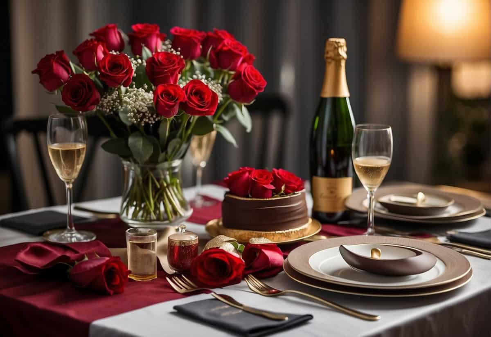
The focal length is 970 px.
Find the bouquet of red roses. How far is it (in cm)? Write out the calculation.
Position in the image: (156, 96)
Edge pixels: (40, 82), (250, 102)
Apparent span = √((250 - 40)² + (102 - 82)²) = 211 px
Real span ≈ 35.6 cm
Depth = focal length · real span / apparent span = 970 · 35.6 / 211 = 163.7 cm
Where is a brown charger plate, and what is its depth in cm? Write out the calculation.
Position in the image: (374, 291)
Edge pixels: (287, 275), (465, 284)
Apparent span = √((465 - 287)² + (284 - 275)²) = 178 px
Real span ≈ 24.6 cm
Depth = focal length · real span / apparent span = 970 · 24.6 / 178 = 134.1 cm
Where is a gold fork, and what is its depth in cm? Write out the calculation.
Position in the image: (275, 292)
Edge pixels: (245, 282), (379, 318)
Apparent span = √((379 - 245)² + (318 - 282)²) = 139 px
Real span ≈ 19.5 cm
Depth = focal length · real span / apparent span = 970 · 19.5 / 139 = 136.1 cm
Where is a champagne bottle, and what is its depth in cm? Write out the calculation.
Position in the image: (332, 138)
Edge pixels: (329, 221), (336, 38)
Apparent span = √((336 - 329)² + (221 - 38)²) = 183 px
Real span ≈ 33.3 cm
Depth = focal length · real span / apparent span = 970 · 33.3 / 183 = 176.5 cm
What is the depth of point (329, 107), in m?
1.792
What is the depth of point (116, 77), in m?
1.534
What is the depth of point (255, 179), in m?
1.569
